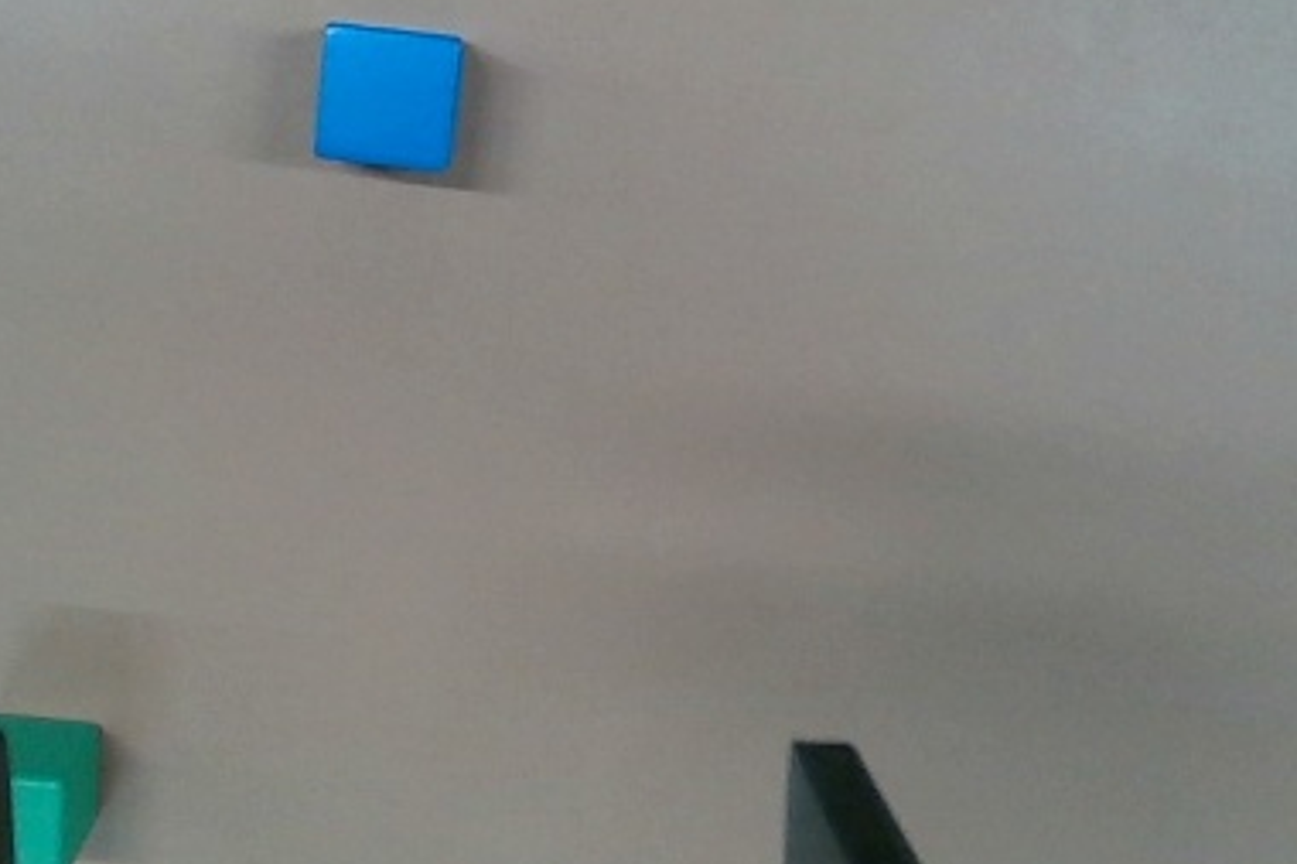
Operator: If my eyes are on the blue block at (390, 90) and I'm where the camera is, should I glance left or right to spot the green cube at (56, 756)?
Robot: left
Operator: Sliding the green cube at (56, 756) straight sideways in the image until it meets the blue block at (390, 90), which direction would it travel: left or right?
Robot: right
